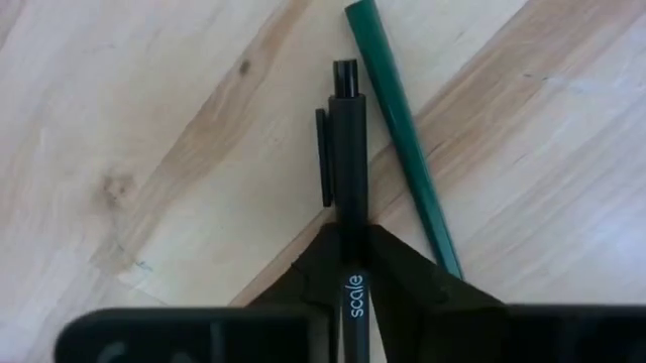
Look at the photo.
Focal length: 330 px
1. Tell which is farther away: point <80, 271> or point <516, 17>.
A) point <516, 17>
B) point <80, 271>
B)
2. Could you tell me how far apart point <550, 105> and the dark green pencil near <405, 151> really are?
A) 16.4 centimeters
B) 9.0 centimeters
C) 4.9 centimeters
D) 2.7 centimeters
C)
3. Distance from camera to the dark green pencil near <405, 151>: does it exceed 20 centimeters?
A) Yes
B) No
B)
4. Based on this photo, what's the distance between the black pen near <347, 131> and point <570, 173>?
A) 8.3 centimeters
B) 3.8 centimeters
A)
